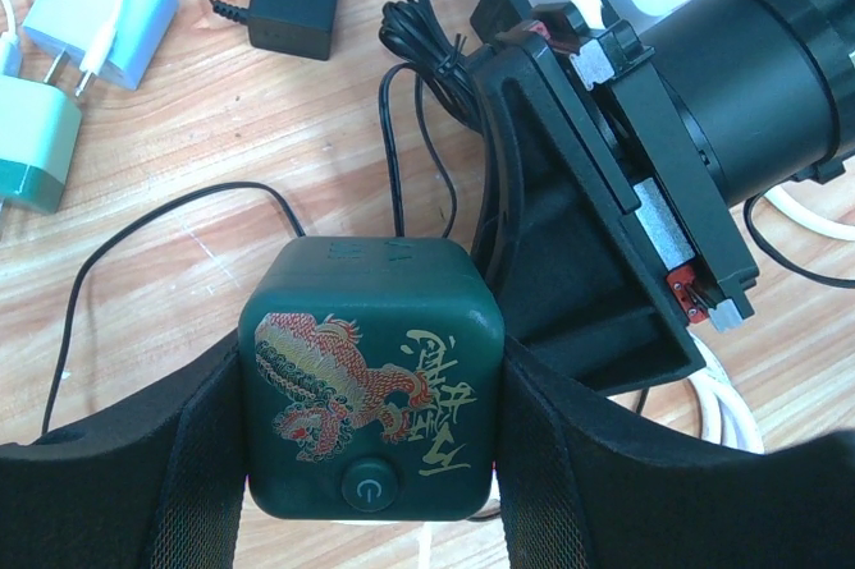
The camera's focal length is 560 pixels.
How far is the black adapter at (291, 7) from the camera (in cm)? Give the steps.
Physical span ≈ 5.1 cm
Edge pixels: (213, 7), (335, 7)
Apparent span = 335 − 213 = 122 px
Depth = focal length × physical span ÷ apparent span = 560 × 5.1 ÷ 122 = 23.4 cm
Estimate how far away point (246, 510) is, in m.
0.217
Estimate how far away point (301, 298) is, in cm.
11.1
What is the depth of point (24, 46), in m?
0.226
